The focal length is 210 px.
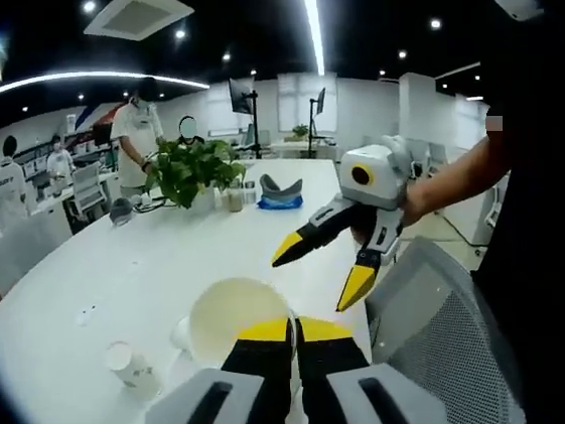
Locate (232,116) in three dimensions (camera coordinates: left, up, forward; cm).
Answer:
(135.4, 254.3, 516.4)

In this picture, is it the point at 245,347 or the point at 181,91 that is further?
the point at 181,91

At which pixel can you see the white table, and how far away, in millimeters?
(115, 268), 476 millimeters

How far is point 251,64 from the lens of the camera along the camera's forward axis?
439.9 cm

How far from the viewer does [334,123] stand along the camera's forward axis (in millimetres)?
5170

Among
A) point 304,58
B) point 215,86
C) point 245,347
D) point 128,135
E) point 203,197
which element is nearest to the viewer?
point 245,347

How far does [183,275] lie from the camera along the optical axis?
47.2 centimetres

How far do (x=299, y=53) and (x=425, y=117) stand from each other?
322.3cm

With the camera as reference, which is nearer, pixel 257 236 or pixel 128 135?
pixel 257 236

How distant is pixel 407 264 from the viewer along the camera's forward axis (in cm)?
32.1

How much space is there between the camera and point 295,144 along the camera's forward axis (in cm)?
378.9

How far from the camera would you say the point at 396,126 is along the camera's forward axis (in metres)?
4.763

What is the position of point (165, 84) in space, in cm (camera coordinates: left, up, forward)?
(342.4, 371.5, 467.9)

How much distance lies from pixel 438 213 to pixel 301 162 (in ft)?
7.363

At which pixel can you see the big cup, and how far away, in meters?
(231, 318), 0.123 meters

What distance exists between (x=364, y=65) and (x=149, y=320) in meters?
5.861

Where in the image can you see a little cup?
(130, 367)

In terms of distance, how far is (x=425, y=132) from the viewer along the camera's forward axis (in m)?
3.849

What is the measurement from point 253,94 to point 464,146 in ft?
17.005

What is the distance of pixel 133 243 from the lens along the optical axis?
0.611 m
